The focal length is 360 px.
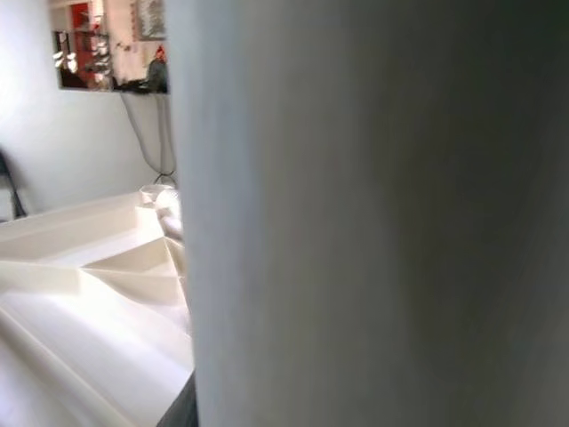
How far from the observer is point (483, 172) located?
2.83 inches

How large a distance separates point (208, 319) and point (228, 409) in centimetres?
2.7

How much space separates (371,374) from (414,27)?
0.08 metres

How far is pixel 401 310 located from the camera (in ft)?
0.27

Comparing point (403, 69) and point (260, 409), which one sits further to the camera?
point (260, 409)

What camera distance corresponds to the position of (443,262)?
7.7 centimetres

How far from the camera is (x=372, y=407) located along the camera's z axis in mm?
88

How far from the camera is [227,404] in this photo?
0.10 metres

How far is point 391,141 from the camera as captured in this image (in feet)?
0.24

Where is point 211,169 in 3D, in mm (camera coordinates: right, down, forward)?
(-13, -7, 63)

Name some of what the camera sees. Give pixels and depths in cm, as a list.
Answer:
- leg (373, 213): 7.8 cm

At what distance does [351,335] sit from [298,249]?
24 mm

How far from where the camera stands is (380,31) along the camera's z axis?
69mm

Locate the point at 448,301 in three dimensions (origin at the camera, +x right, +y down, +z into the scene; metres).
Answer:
(0.036, 0.020, 0.079)

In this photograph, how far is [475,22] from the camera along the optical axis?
0.213 ft

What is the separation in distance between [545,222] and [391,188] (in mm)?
32
